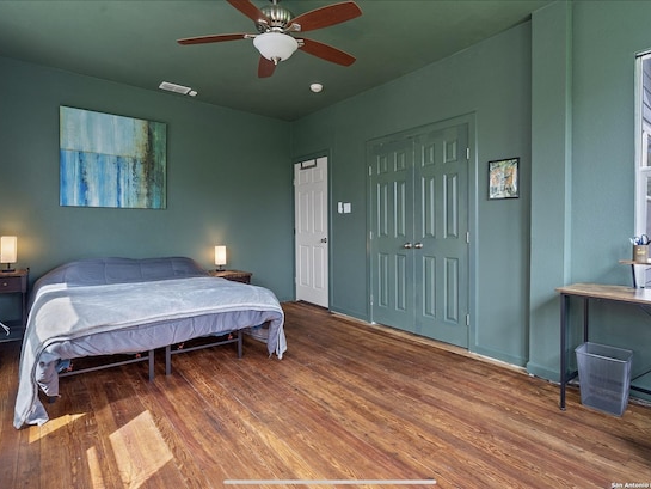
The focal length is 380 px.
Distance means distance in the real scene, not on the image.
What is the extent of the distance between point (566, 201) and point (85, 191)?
4.67 metres

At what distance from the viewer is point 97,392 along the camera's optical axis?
8.80 feet

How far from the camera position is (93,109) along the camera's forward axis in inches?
169

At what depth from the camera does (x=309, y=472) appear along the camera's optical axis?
6.01ft

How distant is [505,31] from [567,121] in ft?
3.28

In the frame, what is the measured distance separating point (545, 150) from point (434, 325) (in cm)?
191

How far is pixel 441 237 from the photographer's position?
374cm

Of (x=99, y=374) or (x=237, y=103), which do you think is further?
(x=237, y=103)

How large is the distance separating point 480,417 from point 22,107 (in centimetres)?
501

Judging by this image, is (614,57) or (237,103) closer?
(614,57)

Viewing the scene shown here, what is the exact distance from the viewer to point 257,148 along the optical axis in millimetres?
5591

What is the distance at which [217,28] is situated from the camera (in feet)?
10.3

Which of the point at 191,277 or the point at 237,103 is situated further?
the point at 237,103

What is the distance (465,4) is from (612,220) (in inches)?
73.5

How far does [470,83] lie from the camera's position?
347cm

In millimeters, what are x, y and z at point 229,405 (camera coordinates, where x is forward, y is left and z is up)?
(2511, 628, -1061)

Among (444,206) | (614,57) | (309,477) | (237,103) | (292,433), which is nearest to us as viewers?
(309,477)

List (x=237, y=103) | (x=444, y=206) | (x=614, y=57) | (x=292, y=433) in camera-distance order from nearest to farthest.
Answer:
(x=292, y=433) → (x=614, y=57) → (x=444, y=206) → (x=237, y=103)

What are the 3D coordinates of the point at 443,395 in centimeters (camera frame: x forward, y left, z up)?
(266, -83, -105)

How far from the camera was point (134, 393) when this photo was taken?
267 cm

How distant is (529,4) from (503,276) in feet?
6.91

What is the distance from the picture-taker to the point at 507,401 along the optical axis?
2556 mm

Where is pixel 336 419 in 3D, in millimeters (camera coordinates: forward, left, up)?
(2336, -66, -1069)
